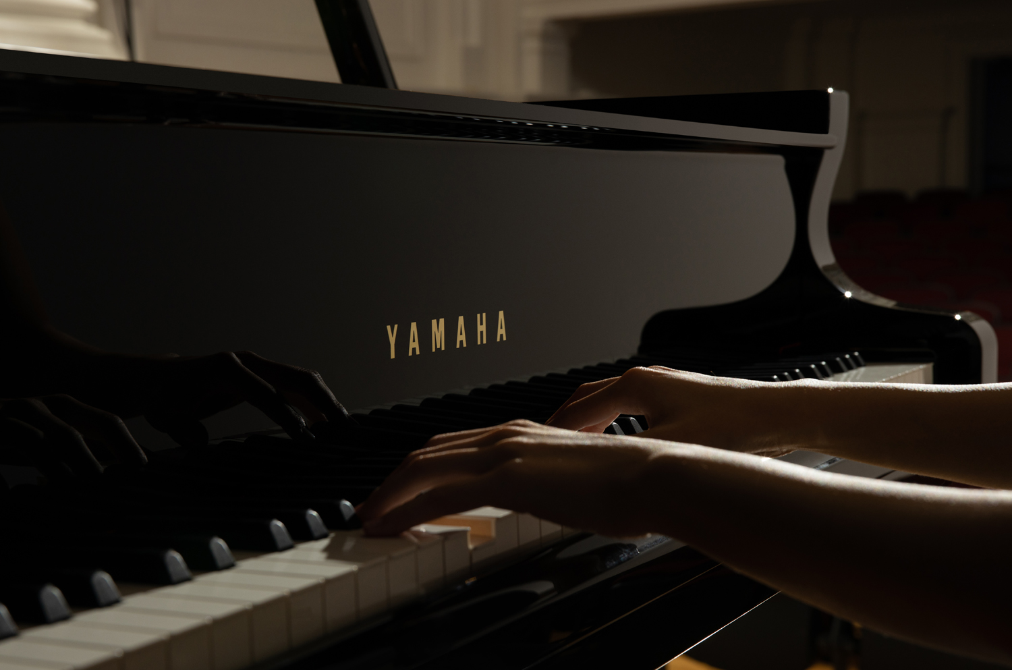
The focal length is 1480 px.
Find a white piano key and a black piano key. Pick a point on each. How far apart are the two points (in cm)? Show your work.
White piano key: pixel (372, 565), depth ≈ 65.8 cm
Black piano key: pixel (179, 542), depth ≈ 66.3 cm
Gap across the image ≈ 8.7 cm
Depth gap = 66.3 - 65.8 = 0.5 cm
Straight-line distance = √(gap across the image² + depth gap²) = √(8.7² + 0.5²) = 8.7 cm
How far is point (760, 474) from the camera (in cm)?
65.3
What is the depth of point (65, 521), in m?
0.684
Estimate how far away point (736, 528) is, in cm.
64.3
